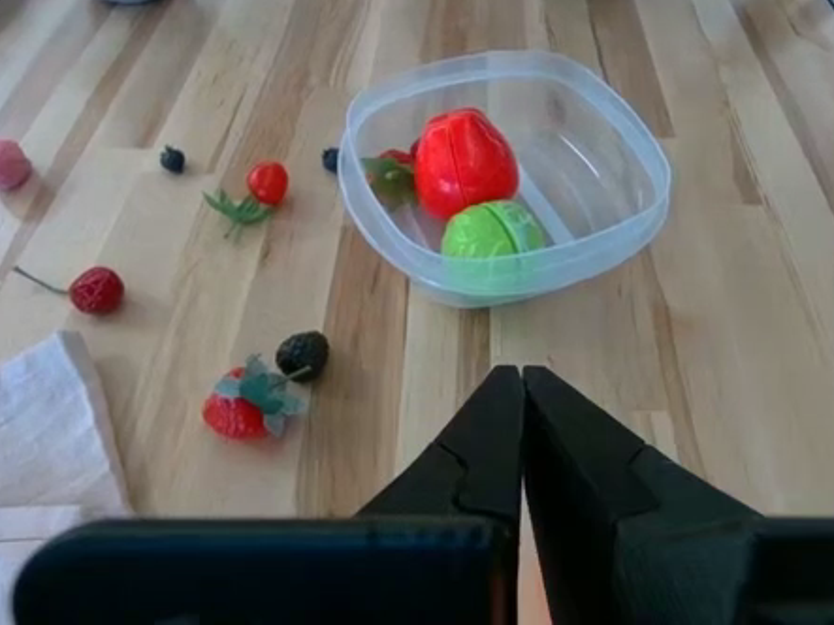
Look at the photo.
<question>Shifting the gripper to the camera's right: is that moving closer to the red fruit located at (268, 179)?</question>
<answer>no</answer>
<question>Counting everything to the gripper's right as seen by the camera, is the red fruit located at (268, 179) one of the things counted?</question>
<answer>no</answer>
